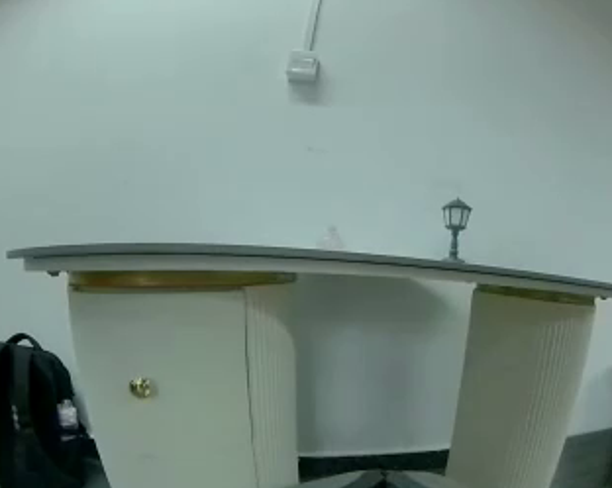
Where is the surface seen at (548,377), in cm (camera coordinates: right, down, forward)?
(44.8, 23.3, 39.0)

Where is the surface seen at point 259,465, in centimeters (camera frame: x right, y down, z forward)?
(-9.4, 34.4, 39.7)

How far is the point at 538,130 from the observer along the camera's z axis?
862mm

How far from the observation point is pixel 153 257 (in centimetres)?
29.2

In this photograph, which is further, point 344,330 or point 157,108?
point 157,108

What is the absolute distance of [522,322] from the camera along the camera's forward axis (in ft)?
1.421

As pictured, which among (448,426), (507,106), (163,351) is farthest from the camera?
(507,106)

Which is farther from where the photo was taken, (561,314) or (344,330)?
(344,330)

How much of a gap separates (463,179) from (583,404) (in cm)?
110.2

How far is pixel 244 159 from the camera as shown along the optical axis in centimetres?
91.5

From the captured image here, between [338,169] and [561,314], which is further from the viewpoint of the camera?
[338,169]

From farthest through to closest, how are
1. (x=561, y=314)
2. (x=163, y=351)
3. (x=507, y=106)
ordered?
(x=507, y=106)
(x=561, y=314)
(x=163, y=351)

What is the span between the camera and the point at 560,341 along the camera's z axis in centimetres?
39.0

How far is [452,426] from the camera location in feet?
2.642

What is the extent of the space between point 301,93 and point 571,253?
42.72 inches

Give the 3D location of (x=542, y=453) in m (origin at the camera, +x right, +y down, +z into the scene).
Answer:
(0.475, 0.419, 0.375)

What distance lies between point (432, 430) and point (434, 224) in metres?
0.710

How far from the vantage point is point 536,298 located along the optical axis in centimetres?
41.9

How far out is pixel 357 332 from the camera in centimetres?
85.2

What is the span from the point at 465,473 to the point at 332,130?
101.0 cm

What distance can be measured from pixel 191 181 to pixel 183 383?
2.296 ft

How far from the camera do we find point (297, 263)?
1.094ft

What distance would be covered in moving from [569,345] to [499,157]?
697 mm
